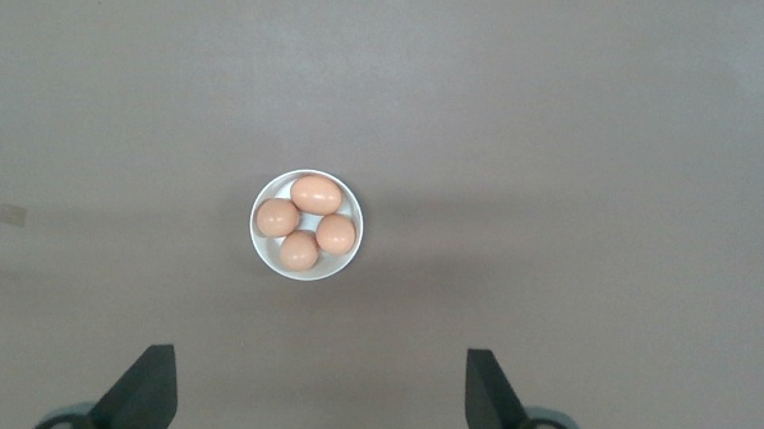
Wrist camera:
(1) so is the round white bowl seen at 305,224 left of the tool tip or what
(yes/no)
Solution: Yes
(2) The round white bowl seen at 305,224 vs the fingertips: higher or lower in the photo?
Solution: Higher
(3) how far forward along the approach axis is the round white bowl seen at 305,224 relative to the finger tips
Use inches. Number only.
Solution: 15.4
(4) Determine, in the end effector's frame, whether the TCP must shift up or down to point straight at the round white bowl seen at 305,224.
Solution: down
